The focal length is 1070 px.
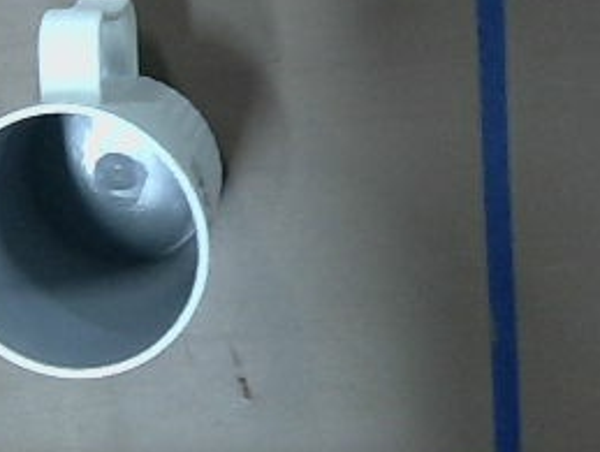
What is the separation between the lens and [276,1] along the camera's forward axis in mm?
387

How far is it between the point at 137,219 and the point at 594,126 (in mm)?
175

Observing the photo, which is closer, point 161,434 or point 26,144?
point 26,144

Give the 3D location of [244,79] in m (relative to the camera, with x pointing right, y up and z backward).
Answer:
(-0.021, 0.054, -0.396)

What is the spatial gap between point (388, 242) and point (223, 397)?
0.302 feet

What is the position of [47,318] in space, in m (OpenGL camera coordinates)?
(-0.084, -0.031, -0.355)

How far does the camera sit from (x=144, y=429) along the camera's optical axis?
43.8 cm

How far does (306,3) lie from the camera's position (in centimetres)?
38.7

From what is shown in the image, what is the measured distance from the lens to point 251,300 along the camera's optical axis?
42.2 cm

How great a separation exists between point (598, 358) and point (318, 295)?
4.40 inches

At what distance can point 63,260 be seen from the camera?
0.40 metres

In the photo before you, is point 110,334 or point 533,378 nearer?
point 110,334

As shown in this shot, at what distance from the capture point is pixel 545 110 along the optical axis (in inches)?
15.70

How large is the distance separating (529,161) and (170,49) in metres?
0.14

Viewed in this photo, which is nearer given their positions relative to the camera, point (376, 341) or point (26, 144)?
point (26, 144)

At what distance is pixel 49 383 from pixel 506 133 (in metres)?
0.21

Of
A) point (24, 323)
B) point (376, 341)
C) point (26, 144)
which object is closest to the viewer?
point (24, 323)

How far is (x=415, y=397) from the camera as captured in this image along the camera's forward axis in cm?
43.3

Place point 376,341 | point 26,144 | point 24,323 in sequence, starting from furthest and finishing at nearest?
point 376,341 > point 26,144 > point 24,323

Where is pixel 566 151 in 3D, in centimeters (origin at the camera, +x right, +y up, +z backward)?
(9.9, 2.8, -40.3)

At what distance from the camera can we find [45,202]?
40.5 centimetres

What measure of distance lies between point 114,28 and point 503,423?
218 mm

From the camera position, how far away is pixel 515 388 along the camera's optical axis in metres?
0.43
